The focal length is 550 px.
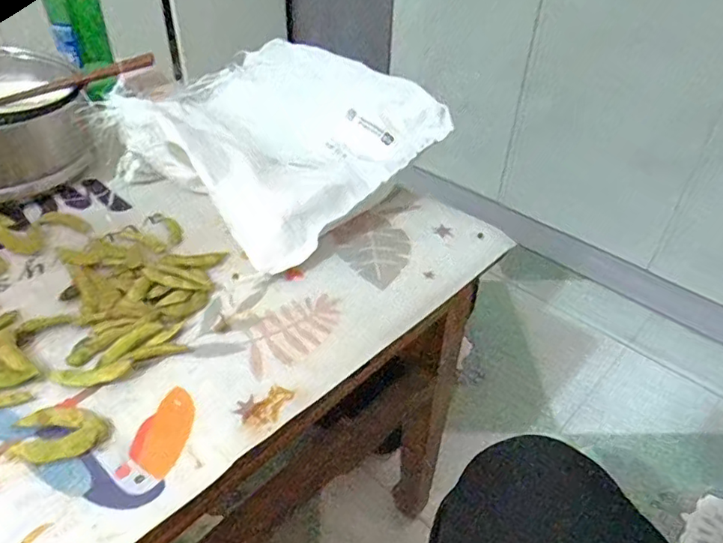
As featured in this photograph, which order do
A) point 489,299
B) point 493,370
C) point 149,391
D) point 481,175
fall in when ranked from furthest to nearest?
1. point 481,175
2. point 489,299
3. point 493,370
4. point 149,391

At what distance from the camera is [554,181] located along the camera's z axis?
3.793 feet

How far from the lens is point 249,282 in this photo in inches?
18.28

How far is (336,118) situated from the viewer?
62.9 cm

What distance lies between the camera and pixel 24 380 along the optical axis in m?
0.377

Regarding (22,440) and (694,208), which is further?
(694,208)

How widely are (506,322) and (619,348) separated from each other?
0.242 metres

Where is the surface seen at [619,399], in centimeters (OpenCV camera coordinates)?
(49.2, 24.3, 104.3)

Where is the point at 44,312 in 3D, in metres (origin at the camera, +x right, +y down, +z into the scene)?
(-0.250, 0.032, 0.432)

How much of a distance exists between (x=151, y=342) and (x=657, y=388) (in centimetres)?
102.9

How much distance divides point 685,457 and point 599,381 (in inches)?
7.32

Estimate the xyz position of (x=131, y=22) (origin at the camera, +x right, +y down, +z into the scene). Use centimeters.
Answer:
(-58.5, -63.4, 139.3)

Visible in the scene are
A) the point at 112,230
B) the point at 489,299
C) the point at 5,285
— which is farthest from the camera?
the point at 489,299

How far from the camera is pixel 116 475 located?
0.329 m

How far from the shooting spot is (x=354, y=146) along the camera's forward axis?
24.47 inches

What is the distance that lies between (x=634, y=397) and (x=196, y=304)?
923 millimetres

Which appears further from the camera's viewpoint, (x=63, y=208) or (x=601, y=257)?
(x=601, y=257)

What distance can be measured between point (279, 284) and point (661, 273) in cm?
97.9

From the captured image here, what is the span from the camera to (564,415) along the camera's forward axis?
100.1 centimetres

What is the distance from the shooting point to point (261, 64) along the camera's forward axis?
0.713 metres

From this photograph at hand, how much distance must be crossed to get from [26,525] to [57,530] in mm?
18

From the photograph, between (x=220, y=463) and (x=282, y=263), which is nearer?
(x=220, y=463)

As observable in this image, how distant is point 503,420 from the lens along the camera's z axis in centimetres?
99.6
